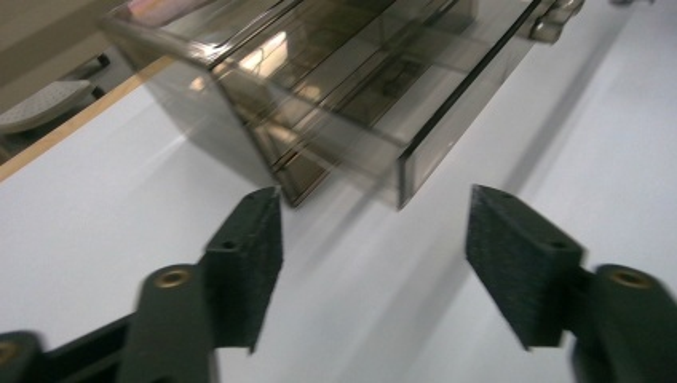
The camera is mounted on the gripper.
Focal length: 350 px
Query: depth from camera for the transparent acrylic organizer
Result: about 9.3 inches
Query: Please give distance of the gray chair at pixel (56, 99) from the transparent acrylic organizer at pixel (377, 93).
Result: about 69.9 inches
